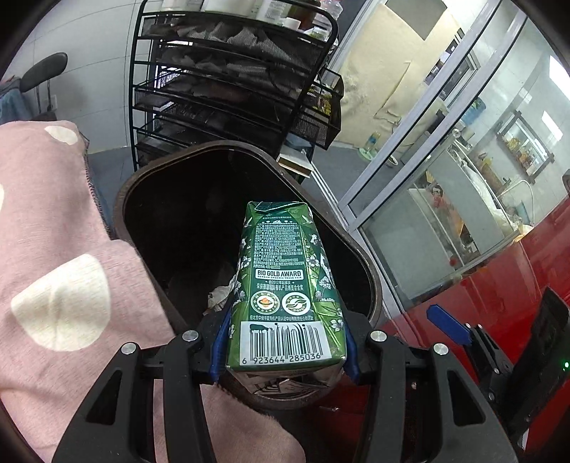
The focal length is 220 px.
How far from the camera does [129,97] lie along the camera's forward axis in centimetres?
39.3

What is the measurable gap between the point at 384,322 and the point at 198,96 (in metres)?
1.233

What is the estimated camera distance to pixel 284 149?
0.545 m

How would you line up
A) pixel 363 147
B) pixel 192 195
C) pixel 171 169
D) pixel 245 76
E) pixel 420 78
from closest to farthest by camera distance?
1. pixel 171 169
2. pixel 192 195
3. pixel 245 76
4. pixel 420 78
5. pixel 363 147

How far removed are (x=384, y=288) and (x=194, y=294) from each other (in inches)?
36.67

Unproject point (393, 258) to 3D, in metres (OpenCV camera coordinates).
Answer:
(0.558, 0.102, 1.039)

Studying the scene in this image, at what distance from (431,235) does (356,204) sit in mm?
470

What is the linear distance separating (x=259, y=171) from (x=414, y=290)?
1.008m

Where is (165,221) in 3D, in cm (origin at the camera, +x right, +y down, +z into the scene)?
(-17.7, -2.5, 28.5)

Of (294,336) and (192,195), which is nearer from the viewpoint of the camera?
(294,336)

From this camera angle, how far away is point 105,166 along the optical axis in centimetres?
86.1

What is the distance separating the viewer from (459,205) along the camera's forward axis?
2.275ft

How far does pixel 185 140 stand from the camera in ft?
1.741

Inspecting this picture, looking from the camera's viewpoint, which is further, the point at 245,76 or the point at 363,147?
the point at 363,147

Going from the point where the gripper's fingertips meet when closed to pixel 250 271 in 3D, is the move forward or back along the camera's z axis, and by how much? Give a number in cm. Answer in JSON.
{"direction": "back", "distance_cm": 3.0}

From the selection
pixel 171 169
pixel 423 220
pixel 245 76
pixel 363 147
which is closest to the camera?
pixel 171 169

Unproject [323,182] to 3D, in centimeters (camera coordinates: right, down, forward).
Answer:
(24.0, -36.5, 136.9)

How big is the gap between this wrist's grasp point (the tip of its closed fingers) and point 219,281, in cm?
38.0

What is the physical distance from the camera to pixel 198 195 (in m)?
0.306

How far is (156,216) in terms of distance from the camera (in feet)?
0.851

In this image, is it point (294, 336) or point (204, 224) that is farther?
point (204, 224)

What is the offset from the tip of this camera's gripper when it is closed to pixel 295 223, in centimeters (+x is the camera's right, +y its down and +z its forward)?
(0.6, -4.4, 0.0)

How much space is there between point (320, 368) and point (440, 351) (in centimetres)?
4.9

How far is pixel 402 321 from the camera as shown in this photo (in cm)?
86.8

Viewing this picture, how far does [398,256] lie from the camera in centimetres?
101.1

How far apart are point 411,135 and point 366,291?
94.0 centimetres

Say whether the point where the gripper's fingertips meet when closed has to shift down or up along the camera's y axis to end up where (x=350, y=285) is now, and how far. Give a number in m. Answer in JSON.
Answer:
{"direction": "down", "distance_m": 0.026}
